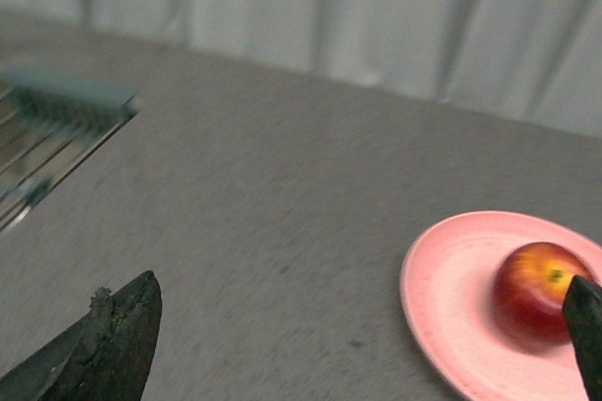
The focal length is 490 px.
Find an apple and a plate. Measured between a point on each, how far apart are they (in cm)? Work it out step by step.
Apple: pixel (531, 282), depth ≈ 36.6 cm
Plate: pixel (453, 326), depth ≈ 40.6 cm
Difference across the image ≈ 6.4 cm
Depth difference = 40.6 - 36.6 = 4.0 cm
Total distance = √(difference across the image² + depth difference²) = √(6.4² + 4.0²) = 7.5 cm
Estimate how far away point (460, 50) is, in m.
0.658
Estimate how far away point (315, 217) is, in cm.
50.3
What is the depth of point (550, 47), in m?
0.633
